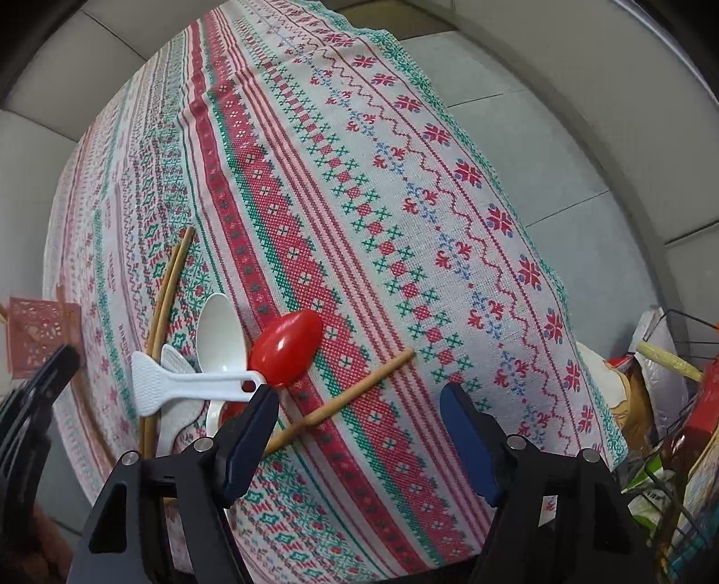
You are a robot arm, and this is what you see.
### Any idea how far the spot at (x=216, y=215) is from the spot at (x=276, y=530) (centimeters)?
approximately 20 cm

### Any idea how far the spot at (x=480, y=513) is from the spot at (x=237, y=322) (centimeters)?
approximately 16 cm

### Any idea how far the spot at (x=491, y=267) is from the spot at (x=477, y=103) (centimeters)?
approximately 57 cm

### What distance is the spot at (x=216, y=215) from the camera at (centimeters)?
approximately 15 cm

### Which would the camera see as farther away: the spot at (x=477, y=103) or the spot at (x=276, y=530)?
the spot at (x=477, y=103)

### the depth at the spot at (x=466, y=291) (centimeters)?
approximately 12 cm

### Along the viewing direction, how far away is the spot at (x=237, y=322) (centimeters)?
approximately 13 cm

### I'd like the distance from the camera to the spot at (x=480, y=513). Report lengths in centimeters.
approximately 10 cm

